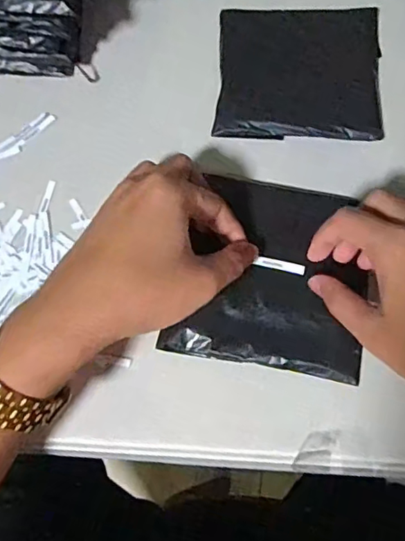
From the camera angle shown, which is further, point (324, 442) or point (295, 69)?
point (295, 69)

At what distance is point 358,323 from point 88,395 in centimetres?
17.9

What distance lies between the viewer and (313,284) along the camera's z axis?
1.150 feet

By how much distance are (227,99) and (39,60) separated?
0.487 feet

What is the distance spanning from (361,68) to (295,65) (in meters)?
0.055

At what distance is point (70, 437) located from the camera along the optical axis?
360mm

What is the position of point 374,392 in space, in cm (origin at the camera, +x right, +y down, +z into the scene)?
(11.3, 8.0, 35.2)

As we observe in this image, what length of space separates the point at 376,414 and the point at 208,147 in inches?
8.97

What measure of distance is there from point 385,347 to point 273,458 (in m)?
0.112

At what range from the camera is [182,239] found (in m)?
0.315

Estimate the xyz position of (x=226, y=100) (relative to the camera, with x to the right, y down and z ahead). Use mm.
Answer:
(19, -134, 417)

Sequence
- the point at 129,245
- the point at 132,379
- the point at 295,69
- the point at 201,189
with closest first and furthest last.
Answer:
1. the point at 129,245
2. the point at 201,189
3. the point at 132,379
4. the point at 295,69

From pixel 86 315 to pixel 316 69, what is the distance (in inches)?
11.04

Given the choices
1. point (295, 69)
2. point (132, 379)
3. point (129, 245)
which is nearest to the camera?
point (129, 245)

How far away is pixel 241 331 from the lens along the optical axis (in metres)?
0.360

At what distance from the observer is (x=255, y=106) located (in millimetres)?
418

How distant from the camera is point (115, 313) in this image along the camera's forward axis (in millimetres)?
291

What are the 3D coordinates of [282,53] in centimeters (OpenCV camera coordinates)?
(6.6, -18.0, 43.4)

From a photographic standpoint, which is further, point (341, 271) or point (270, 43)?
point (270, 43)

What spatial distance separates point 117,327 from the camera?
0.293 m

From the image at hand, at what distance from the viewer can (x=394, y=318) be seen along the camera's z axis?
28.8 cm

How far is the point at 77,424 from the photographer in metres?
0.362

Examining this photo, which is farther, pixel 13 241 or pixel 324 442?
pixel 13 241
